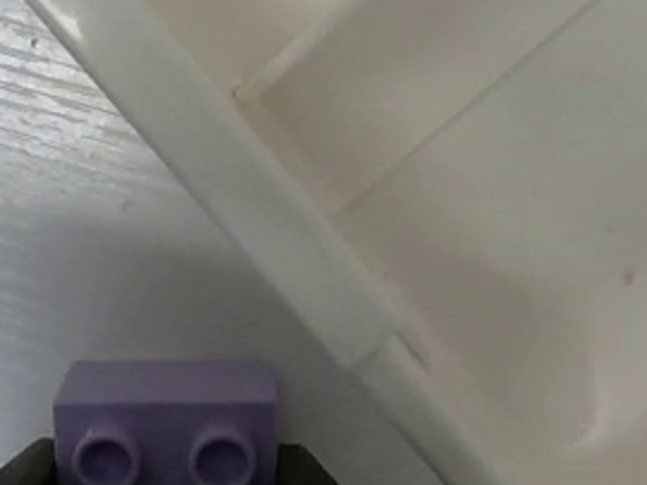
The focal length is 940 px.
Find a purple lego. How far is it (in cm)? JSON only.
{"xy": [165, 445], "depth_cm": 12.8}
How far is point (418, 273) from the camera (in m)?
0.14
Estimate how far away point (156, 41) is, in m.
0.08
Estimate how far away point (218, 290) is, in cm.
14.3
